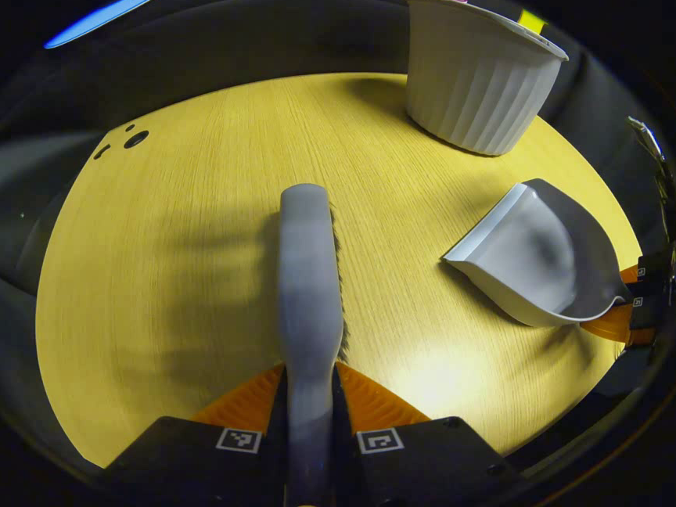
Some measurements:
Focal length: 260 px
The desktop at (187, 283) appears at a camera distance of 17.3 cm.
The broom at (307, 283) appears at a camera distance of 12.9 cm.
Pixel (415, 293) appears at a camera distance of 17.8 cm.
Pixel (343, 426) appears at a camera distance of 7.5 cm.
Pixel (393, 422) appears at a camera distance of 7.6 cm.
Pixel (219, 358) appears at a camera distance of 14.8 cm.
